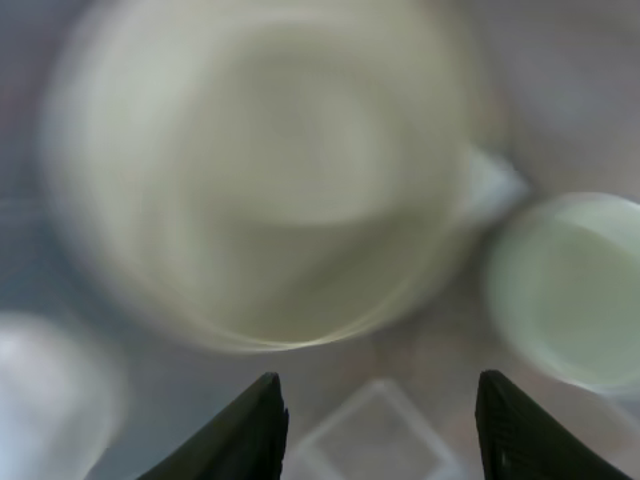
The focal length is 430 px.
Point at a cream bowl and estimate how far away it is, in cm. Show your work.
Location: (266, 175)
Edges: (47, 176), (494, 176)
Size in pixels = 494 − 47 = 447 px
Actual size ≈ 29.9 cm
Depth = focal length × actual size ÷ size in pixels = 430 × 29.9 ÷ 447 = 28.8 cm
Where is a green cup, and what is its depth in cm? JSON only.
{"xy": [598, 294], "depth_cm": 28.0}
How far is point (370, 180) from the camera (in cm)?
25.7
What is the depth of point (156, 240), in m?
0.255
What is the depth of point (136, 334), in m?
0.291
